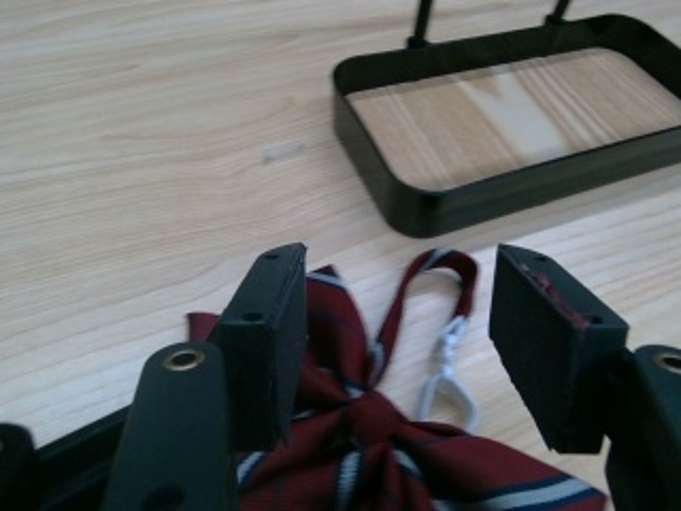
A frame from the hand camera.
additional distance pixel (20, 126) beyond the white metal clasp at (443, 373) (meters):
0.078
distance camera to pixel (107, 145) (meters):
0.231
pixel (243, 235) farther than pixel (77, 350) by (meters):
0.032
pixel (477, 309) distance from lens (meters):
0.185
pixel (192, 81) depth (from camera) (meters):
0.263
camera-to-pixel (28, 137) distance (meters):
0.232
direct distance pixel (192, 81)–the white metal clasp at (443, 373) (meters):
0.211
